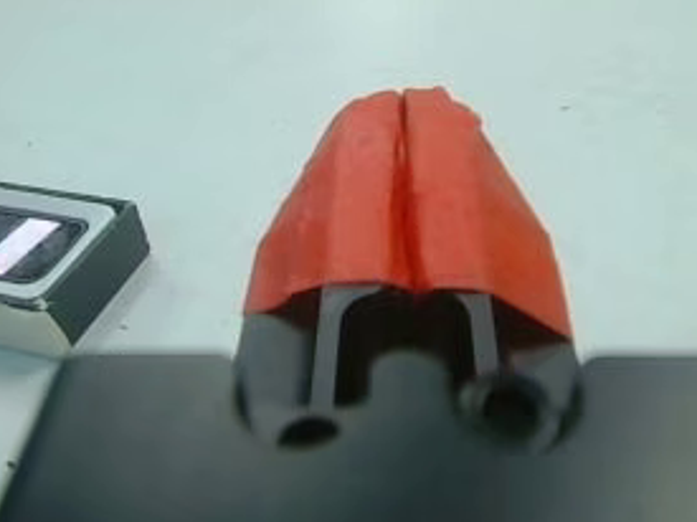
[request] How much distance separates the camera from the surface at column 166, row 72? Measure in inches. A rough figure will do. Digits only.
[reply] 14
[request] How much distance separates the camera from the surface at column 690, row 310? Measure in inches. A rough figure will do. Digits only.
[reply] 9
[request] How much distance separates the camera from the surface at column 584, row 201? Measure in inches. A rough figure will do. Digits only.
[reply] 10
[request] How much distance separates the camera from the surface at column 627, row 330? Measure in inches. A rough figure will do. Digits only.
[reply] 8
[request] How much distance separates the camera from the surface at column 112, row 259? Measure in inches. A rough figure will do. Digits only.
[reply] 10
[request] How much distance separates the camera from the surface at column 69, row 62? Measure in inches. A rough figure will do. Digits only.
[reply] 15
